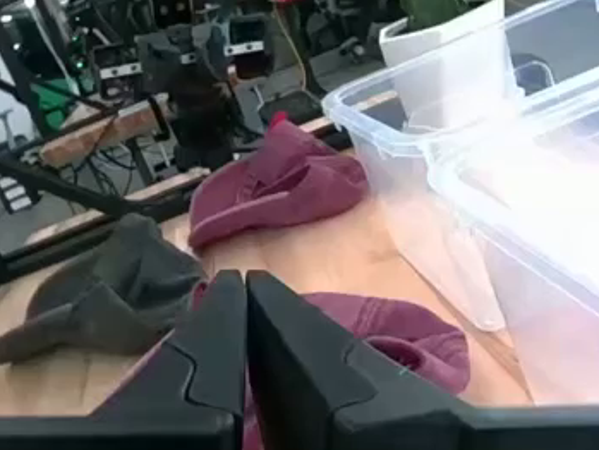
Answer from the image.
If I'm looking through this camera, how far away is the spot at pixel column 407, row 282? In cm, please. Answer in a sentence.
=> The spot at pixel column 407, row 282 has a depth from the camera of 47.0 cm.
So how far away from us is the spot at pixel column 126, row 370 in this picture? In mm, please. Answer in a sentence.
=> In this image, the depth of the spot at pixel column 126, row 370 is roughly 474 mm.
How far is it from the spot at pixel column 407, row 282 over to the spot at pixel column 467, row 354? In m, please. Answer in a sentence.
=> Going straight from the spot at pixel column 407, row 282 to the spot at pixel column 467, row 354 covers 0.124 m.
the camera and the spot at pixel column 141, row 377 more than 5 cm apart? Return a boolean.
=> True
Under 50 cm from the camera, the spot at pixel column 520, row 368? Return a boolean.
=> True
